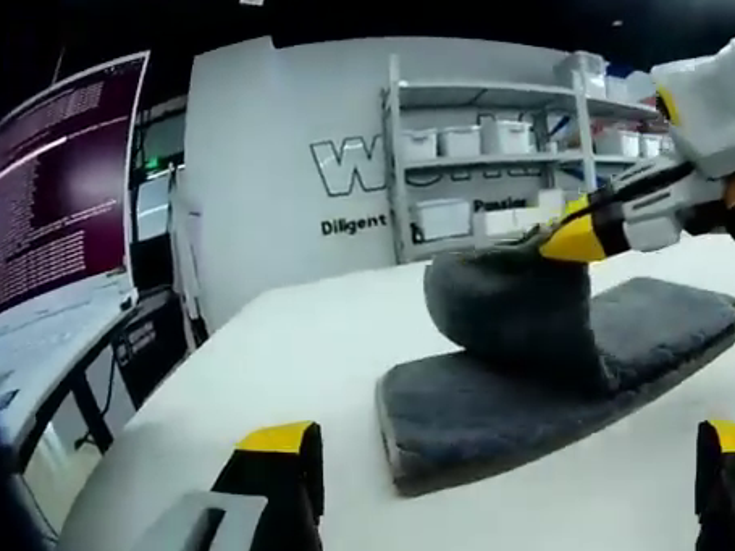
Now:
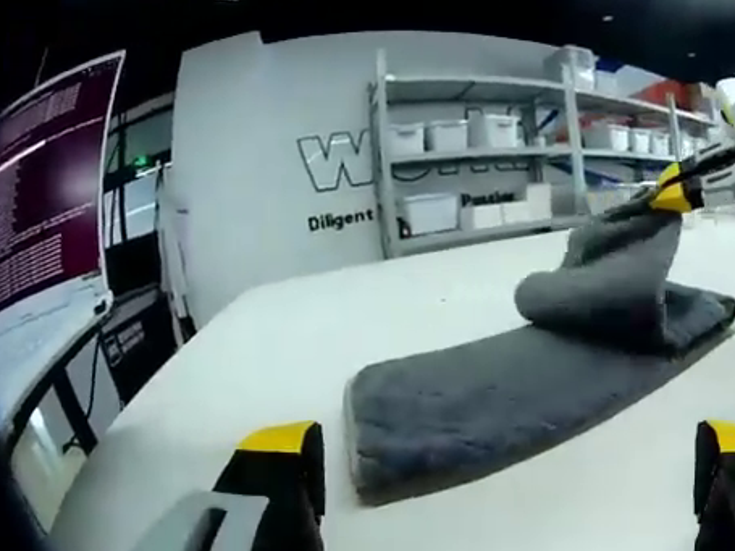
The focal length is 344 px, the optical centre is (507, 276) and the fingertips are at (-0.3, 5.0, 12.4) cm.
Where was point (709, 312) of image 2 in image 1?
[722, 314]
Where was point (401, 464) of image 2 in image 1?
[436, 456]
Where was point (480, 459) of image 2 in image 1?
[514, 451]
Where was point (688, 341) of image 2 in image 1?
[702, 342]
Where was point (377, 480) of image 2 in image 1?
[415, 470]
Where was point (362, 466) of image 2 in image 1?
[401, 457]
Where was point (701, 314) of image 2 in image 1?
[714, 315]
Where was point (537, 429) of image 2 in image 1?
[564, 423]
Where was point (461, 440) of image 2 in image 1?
[494, 433]
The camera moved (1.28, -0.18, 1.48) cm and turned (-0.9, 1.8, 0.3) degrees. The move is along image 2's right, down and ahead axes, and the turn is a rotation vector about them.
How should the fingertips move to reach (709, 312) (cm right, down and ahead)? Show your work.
In image 1: (722, 314)
Lens distortion: too large to triangulate
Estimated depth ≈ 28.3 cm
Right of the camera ≈ 19.2 cm
Down from the camera ≈ 3.4 cm
From the fingertips = (right, down, depth) − fingertips = (19.2, 3.4, 28.3) − (-0.3, 5.0, 12.4) = (19.5, -1.6, 15.9) cm
Between the fingers? no
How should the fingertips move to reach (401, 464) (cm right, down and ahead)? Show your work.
In image 1: (436, 456)
Lens distortion: too large to triangulate
Estimated depth ≈ 16.2 cm
Right of the camera ≈ -5.8 cm
Down from the camera ≈ 10.3 cm
From the fingertips = (right, down, depth) − fingertips = (-5.8, 10.3, 16.2) − (-0.3, 5.0, 12.4) = (-5.5, 5.3, 3.8) cm
Between the fingers? no
